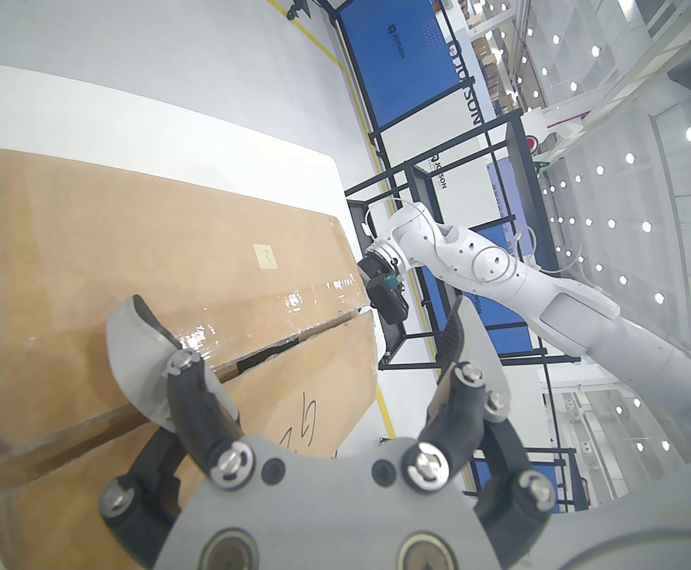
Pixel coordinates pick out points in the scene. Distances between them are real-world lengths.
the spot at (605, 155) → the spot at (357, 218) length	465 cm
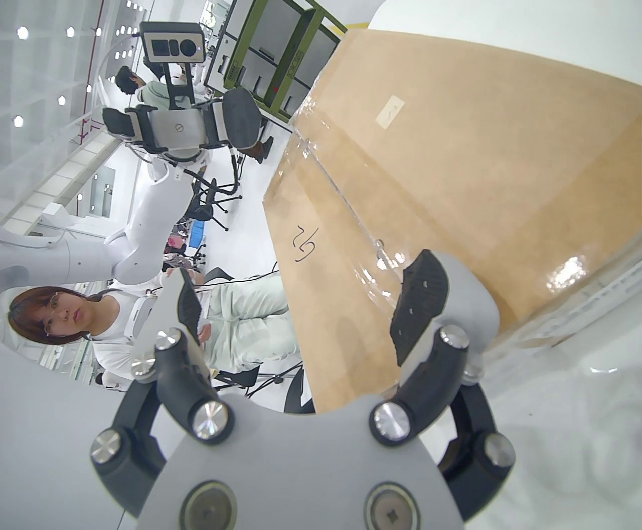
the spot at (338, 377) → the spot at (305, 67) length	199 cm
